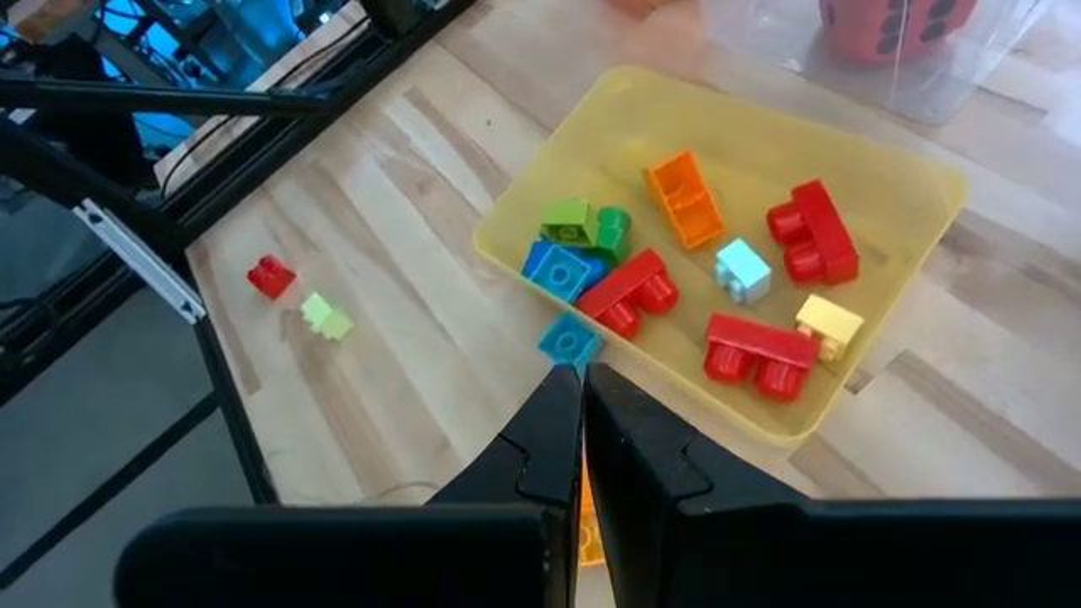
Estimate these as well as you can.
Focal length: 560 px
Sweeping sideways from the photo's centre, which direction gets you to the light blue block at column 740, row 271 before you hit the edge, right or left?
A. left
B. right
B.
If you rotated this photo by 180 degrees, would the orange block at column 681, row 193 be the lower of the two, compared with the yellow brick at column 828, row 321?
A. no
B. yes
B.
Should a rope on the light blue block at column 740, row 271 be pulled rightwards to centre it in the frame?
A. no
B. yes
A.
